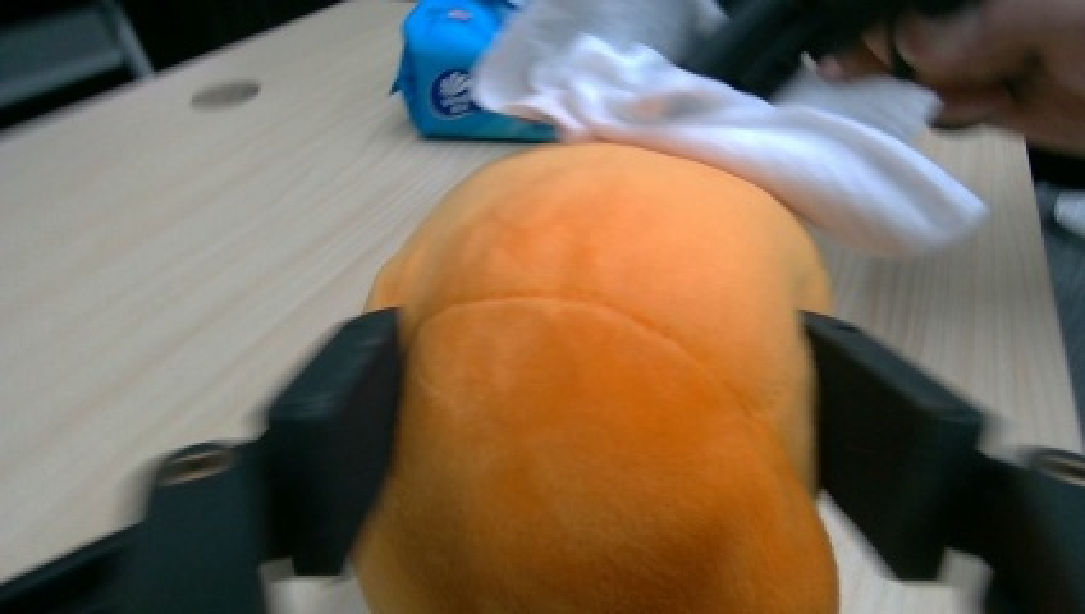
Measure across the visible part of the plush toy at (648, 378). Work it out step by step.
Real span ~ 6.0 cm
Edges: (405, 378), (812, 378)
Span in the image = 812 - 405 = 407 px
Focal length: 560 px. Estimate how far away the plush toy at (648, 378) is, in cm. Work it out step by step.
Depth = focal length * real span / span in the image = 560 * 6.0 / 407 = 8.3 cm
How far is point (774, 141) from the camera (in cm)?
11.2
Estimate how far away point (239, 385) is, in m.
0.212
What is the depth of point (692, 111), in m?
0.117
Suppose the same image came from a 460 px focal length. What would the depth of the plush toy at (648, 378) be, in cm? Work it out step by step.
Depth = focal length * real span / span in the image = 460 * 6.0 / 407 = 6.8 cm
